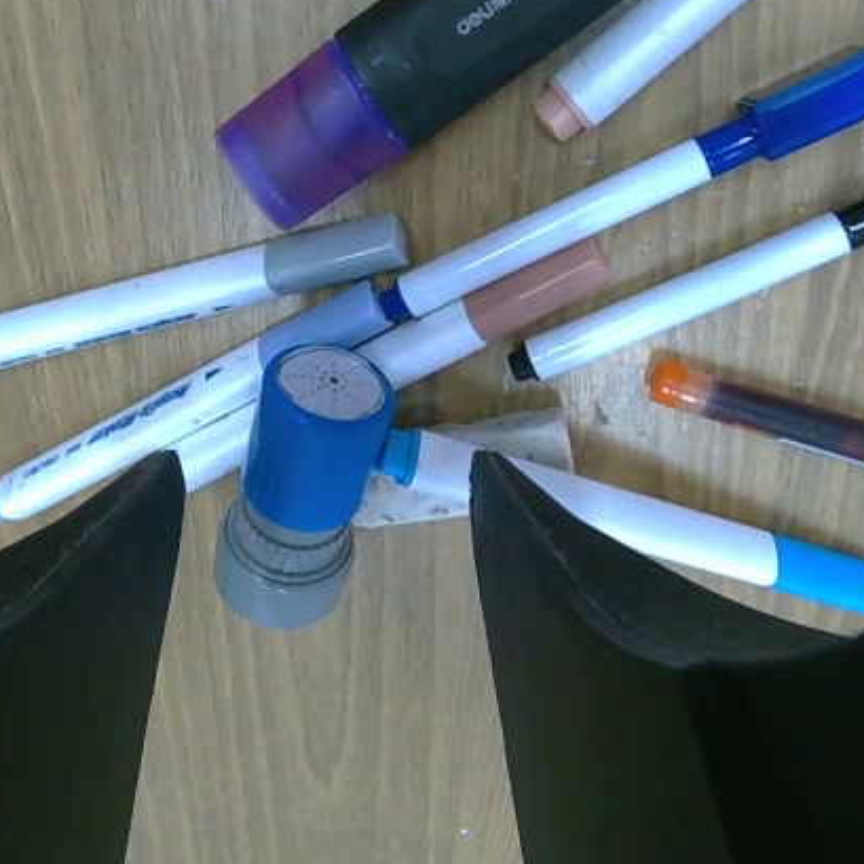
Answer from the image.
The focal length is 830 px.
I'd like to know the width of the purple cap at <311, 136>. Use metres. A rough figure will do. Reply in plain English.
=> The breadth of the purple cap at <311, 136> is about 0.03 m.
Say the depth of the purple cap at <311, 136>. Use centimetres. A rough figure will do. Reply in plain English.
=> Seen from the camera, the purple cap at <311, 136> lies at a depth of 16 cm.
